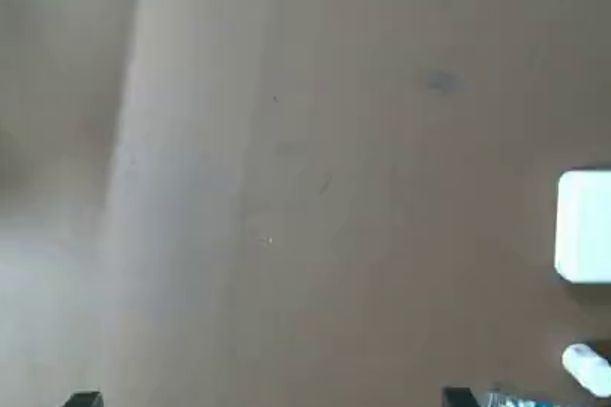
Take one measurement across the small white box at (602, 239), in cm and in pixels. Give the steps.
Physical size ≈ 10.8 cm
Opposite edges: (602, 170), (602, 283)
Apparent size = 283 - 170 = 113 px
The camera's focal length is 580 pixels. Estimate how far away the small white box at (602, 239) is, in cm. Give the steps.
Depth = focal length × physical size / apparent size = 580 × 10.8 / 113 = 55.4 cm
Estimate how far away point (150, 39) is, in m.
0.566
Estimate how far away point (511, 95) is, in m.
0.571
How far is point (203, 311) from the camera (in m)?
0.597
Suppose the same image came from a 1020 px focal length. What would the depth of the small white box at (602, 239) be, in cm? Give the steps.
Depth = focal length × physical size / apparent size = 1020 × 10.8 / 113 = 97.5 cm
